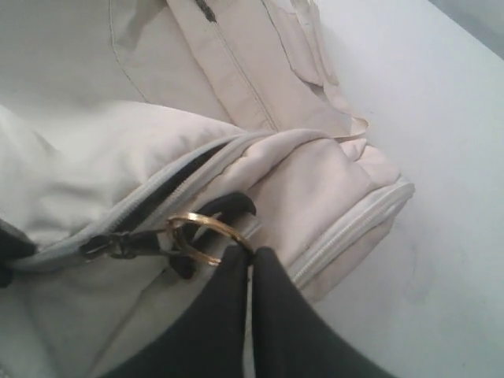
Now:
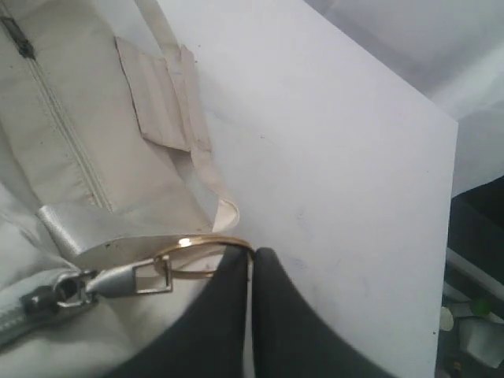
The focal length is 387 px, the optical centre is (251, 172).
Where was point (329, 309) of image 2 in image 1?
[428, 266]
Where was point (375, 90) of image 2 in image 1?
[486, 75]
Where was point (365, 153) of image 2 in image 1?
[473, 134]
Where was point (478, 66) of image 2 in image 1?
out of view
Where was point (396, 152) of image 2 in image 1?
out of view
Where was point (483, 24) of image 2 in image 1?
out of view
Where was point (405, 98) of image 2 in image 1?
out of view
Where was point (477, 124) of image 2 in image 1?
out of view
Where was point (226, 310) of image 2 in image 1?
on the gripper
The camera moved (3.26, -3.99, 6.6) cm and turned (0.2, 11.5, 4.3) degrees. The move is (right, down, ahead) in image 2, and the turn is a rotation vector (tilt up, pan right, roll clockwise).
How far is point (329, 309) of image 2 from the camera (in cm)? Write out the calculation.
In image 1: (428, 266)
Lens distortion: small
Corrected for the turn = (428, 266) rotated by (-0.2, -11.5, -4.3) degrees = (347, 251)
Disparity in y = 251 - 309 = -58 px
Pixels from centre = 251 - 172 = 79 px
Depth = (focal length * move down - pixels from centre * move ahead) / disparity = (387 * (-3.99) - 79 * 6.6) / (-58) = (-1544.13 - 521.4) / (-58) = -2065.53 / (-58) = 35.6 cm
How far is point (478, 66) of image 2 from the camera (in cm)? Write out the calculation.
In image 1: out of view, so can't triangulate
Depth ≈ 57.1 cm
